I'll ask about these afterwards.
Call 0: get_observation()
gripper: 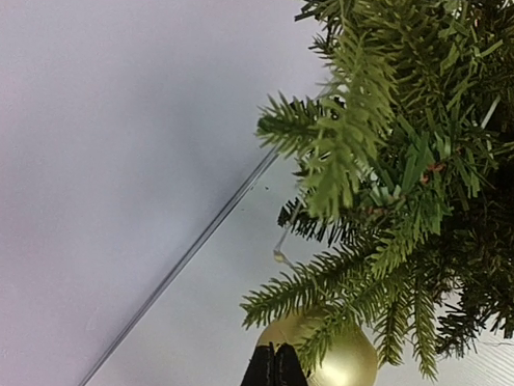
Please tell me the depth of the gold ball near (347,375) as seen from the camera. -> ~132 mm
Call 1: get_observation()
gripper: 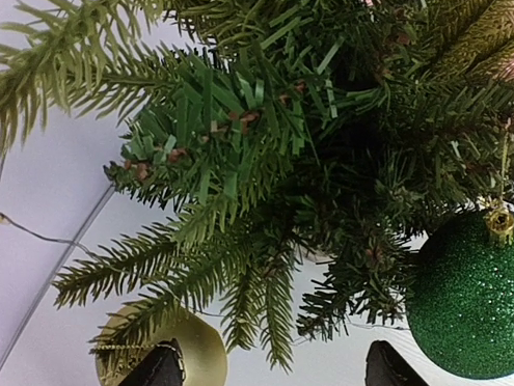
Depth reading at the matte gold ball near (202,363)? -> ~131 mm
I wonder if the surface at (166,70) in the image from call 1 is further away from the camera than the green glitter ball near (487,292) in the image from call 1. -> No
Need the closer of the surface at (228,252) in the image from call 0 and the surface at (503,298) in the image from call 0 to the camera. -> The surface at (503,298) in the image from call 0
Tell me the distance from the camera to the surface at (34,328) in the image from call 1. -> ~430 mm
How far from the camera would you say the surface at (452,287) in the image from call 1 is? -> ~113 mm
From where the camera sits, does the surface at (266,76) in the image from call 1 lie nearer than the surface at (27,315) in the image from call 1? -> Yes
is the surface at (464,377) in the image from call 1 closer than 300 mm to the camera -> Yes
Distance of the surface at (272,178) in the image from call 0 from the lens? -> ~542 mm
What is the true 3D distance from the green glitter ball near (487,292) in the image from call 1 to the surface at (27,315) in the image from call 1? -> ~574 mm
